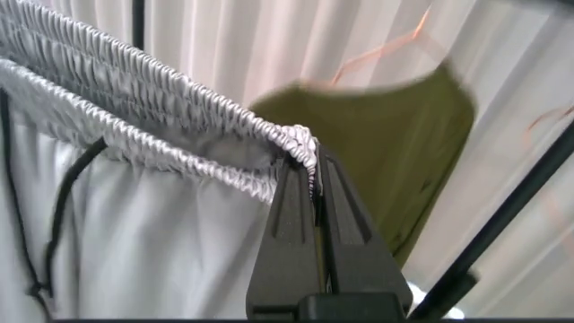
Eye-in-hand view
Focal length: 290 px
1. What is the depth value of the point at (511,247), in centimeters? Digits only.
111.3
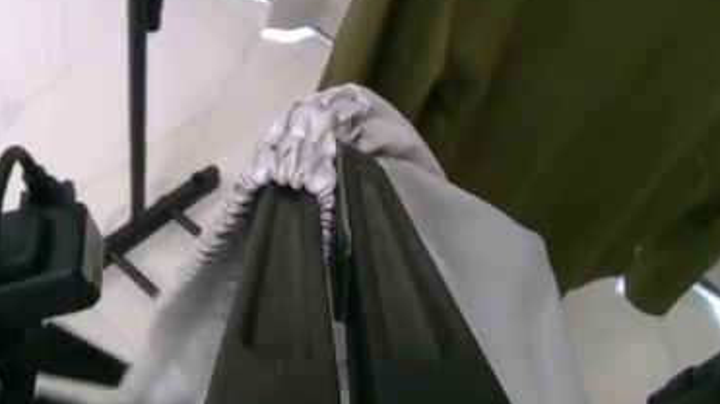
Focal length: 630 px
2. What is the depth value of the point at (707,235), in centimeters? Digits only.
79.6
